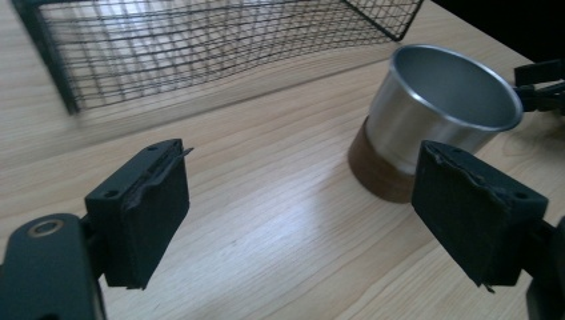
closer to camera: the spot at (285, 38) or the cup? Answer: cup
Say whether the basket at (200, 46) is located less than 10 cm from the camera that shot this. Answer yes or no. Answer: no
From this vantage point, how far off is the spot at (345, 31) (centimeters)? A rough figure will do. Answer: 36
